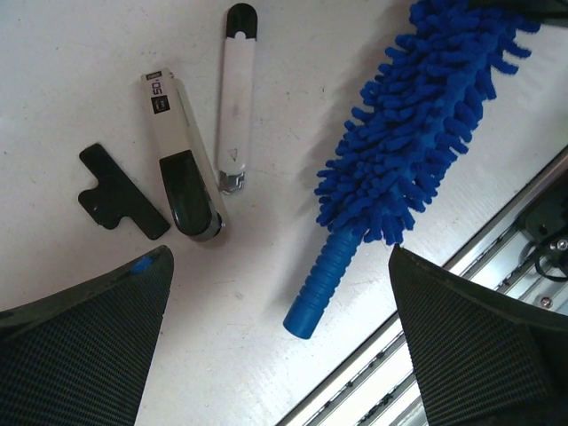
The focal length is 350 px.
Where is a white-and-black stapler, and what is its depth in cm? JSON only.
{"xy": [182, 169], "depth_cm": 25.6}
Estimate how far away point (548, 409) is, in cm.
6.6
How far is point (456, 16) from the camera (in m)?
0.24
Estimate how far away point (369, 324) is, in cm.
30.1
